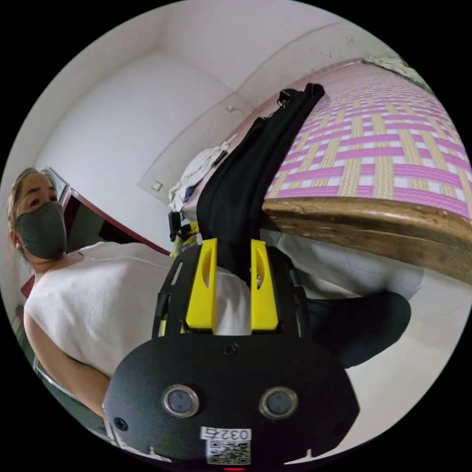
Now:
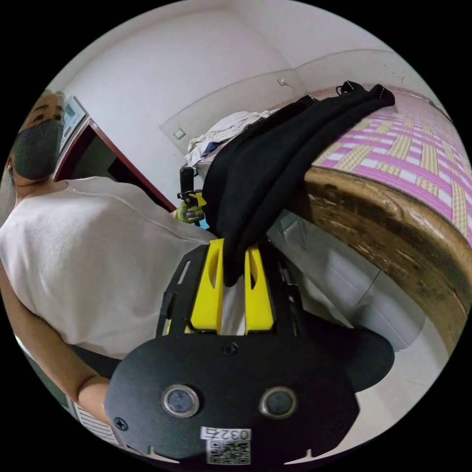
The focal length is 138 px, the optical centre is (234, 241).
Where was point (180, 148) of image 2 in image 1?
[161, 199]
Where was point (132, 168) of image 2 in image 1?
[121, 228]
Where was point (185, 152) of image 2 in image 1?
[167, 201]
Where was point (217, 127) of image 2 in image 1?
[188, 171]
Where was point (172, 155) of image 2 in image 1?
[156, 207]
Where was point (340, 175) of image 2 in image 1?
[269, 204]
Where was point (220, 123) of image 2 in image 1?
[190, 166]
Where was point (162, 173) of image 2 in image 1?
[152, 225]
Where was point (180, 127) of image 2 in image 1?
[156, 179]
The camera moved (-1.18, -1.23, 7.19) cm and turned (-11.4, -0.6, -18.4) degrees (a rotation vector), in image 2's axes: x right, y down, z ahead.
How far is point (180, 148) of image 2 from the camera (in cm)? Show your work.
In image 1: (161, 199)
Lens distortion: too large to triangulate
Depth by eye ≈ 113.1 cm
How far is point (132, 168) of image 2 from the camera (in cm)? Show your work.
In image 1: (121, 228)
Lens distortion: too large to triangulate
Depth by eye ≈ 105.3 cm
